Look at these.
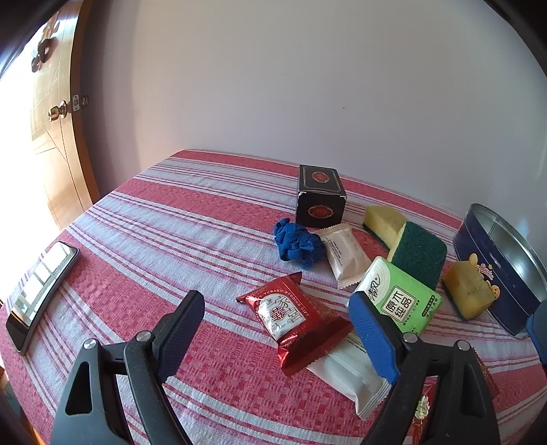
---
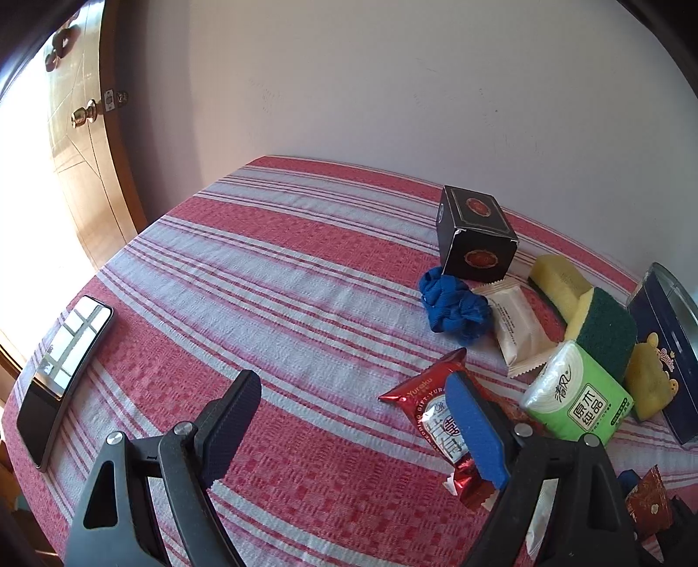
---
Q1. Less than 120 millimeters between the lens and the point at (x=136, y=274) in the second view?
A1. No.

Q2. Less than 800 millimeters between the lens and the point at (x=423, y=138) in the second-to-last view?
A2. Yes.

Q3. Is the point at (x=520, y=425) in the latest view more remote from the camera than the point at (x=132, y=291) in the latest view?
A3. No.

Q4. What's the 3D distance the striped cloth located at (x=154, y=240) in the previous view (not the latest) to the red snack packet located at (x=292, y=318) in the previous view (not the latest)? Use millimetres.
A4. Somewhere around 177 millimeters.

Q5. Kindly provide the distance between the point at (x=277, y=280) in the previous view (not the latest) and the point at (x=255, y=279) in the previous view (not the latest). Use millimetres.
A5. I'd say 36 millimeters.

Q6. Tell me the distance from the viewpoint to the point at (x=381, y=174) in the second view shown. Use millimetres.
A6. I'd estimate 363 millimeters.

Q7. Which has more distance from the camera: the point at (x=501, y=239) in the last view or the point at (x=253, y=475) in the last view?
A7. Probably the point at (x=501, y=239) in the last view.

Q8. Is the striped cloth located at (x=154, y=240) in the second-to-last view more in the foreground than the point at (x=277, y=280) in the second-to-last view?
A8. No.

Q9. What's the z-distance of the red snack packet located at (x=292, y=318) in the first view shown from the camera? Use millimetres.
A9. Looks like 128 millimeters.

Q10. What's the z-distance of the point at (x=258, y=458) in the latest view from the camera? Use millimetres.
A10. 111 millimeters from the camera.

